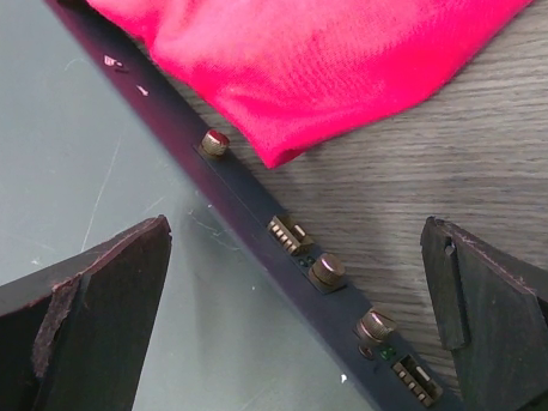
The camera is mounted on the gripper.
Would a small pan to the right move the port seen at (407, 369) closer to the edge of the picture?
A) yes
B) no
B)

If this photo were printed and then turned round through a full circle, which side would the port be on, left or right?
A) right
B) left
A)

